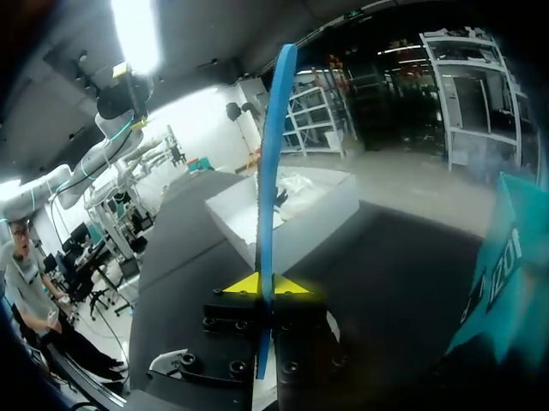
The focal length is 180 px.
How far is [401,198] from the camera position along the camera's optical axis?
5.229 ft

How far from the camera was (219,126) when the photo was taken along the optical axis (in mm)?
4286

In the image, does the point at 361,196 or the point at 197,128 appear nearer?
the point at 361,196

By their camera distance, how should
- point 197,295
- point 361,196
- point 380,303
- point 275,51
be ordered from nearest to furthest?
point 380,303
point 197,295
point 361,196
point 275,51

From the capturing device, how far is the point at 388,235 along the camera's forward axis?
0.30 metres

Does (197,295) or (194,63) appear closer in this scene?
(197,295)

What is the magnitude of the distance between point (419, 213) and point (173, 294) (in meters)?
1.93

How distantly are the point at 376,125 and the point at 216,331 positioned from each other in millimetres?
5311

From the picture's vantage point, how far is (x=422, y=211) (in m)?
1.29

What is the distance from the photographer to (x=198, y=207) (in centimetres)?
94.0

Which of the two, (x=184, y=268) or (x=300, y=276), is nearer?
(x=300, y=276)

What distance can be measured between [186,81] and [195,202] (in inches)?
174.01

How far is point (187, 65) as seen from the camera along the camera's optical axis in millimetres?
3096

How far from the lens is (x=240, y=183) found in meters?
0.63

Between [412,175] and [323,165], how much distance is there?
67.09 inches

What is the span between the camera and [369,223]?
353 mm

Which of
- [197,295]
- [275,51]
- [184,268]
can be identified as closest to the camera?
[197,295]

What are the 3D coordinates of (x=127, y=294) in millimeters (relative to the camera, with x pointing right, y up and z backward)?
(-1541, -954, -1352)

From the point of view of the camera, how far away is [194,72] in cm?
352.8

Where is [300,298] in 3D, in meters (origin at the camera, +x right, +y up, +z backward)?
(0.016, -0.045, -0.081)

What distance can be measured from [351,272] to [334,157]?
3.58 meters

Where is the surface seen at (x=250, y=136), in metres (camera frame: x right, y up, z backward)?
(-0.520, 1.983, -4.765)

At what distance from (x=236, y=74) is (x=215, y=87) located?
0.77 m
